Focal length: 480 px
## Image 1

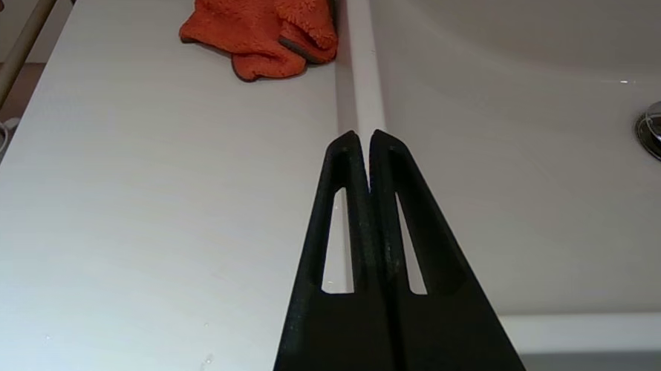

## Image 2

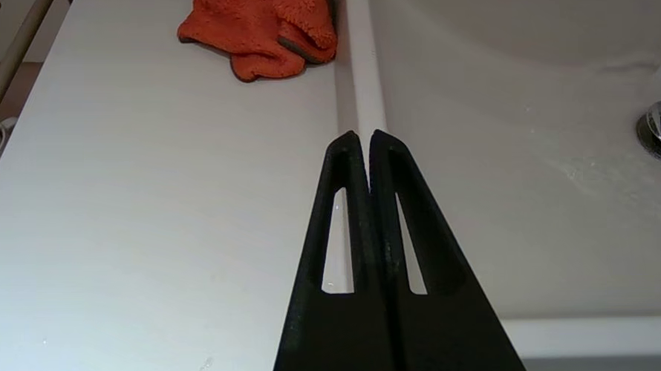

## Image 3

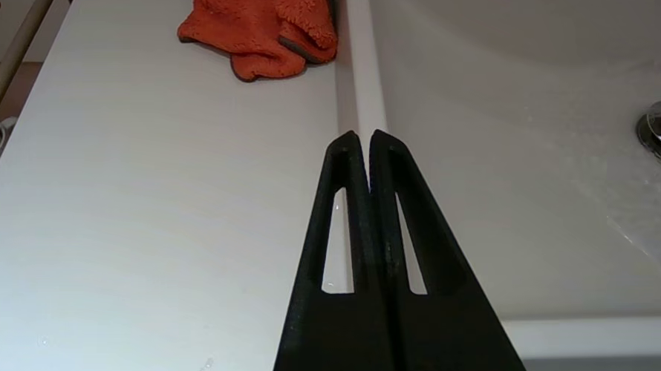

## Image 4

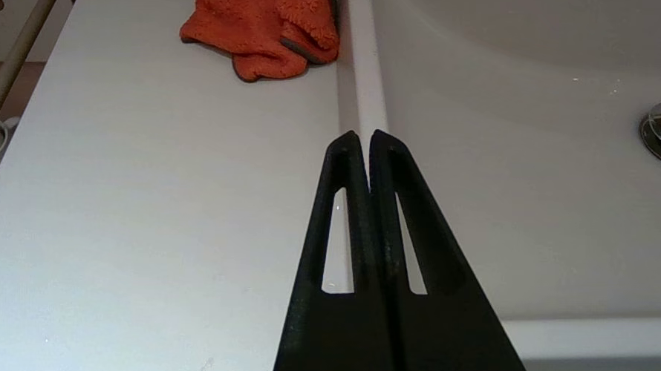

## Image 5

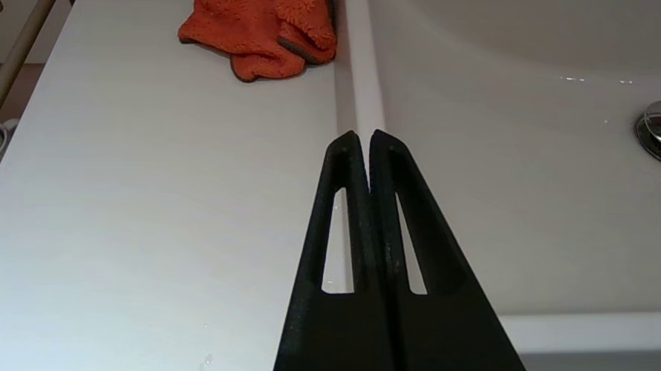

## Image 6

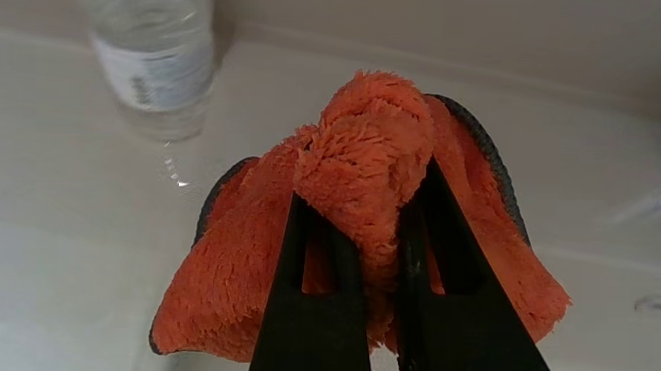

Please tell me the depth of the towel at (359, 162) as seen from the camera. About 89 mm
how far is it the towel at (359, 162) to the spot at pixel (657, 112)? About 328 mm
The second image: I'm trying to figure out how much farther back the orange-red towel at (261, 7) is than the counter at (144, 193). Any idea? About 54 mm
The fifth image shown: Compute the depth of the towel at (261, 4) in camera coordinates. About 356 mm
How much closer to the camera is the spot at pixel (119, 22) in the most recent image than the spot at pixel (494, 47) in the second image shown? 209 mm
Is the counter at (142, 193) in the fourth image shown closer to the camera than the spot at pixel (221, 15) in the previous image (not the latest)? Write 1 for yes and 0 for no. 1
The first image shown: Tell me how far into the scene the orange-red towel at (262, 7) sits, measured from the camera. About 354 mm
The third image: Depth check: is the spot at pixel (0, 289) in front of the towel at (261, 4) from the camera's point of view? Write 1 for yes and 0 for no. 1
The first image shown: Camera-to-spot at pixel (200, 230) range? About 285 mm
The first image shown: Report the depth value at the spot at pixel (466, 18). About 444 mm
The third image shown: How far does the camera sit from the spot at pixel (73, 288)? About 259 mm
